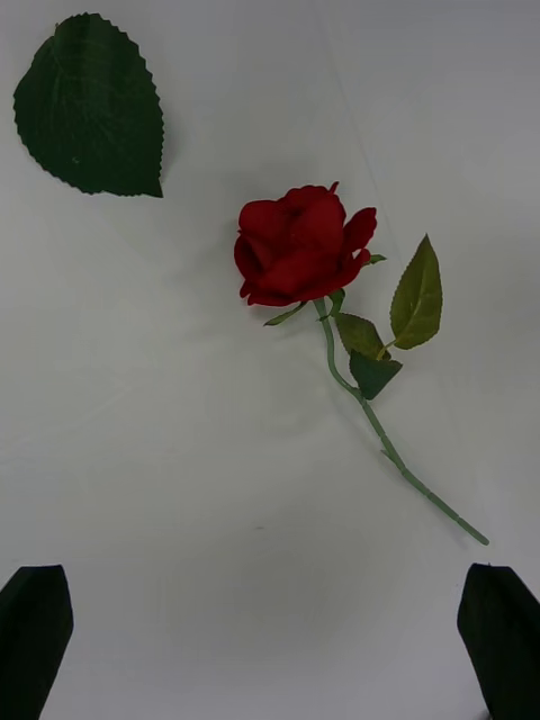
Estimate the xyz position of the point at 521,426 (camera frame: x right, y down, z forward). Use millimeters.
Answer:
(216, 57, 373)

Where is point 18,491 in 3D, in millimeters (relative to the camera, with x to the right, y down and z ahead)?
(-147, 77, 258)

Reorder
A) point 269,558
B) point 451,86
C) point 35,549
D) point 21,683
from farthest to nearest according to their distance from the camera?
point 451,86
point 269,558
point 35,549
point 21,683

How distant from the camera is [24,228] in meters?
0.262

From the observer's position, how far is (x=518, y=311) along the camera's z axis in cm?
37.4

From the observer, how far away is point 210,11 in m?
0.299

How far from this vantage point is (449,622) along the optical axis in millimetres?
347

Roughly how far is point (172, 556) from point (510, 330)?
319 millimetres

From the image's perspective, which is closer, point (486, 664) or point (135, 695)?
point (486, 664)

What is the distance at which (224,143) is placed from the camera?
30.0 cm

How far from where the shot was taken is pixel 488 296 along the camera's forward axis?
0.365 metres

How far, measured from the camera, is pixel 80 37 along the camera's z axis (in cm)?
24.4

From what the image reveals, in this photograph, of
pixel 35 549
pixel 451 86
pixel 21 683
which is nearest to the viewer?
pixel 21 683

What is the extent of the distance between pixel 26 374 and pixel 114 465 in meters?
0.076

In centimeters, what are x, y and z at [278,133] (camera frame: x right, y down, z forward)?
(0.8, -16.2, 31.2)

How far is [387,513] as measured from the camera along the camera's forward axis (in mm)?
332

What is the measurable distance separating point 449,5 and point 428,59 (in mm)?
54

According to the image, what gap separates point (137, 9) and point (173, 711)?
0.458m

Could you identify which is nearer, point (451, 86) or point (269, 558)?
point (269, 558)

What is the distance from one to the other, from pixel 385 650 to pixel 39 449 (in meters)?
0.288

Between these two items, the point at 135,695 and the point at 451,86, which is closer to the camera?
the point at 135,695

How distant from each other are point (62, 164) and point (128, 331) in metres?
0.108

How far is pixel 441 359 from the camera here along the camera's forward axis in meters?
0.349
